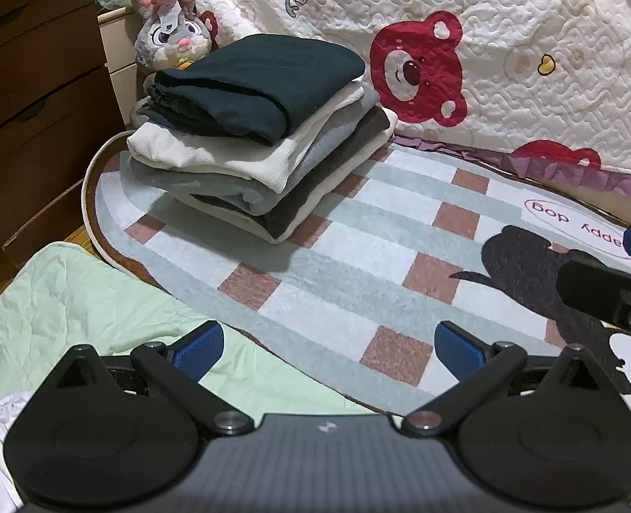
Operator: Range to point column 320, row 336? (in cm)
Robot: Measured from the camera, point column 320, row 336 is 37 cm away.
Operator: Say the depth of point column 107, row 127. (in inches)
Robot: Point column 107, row 127 has a depth from the camera of 21 in.
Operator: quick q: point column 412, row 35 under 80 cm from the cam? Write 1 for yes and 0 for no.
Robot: 1
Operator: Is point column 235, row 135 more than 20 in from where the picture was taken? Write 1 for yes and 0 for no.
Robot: 0
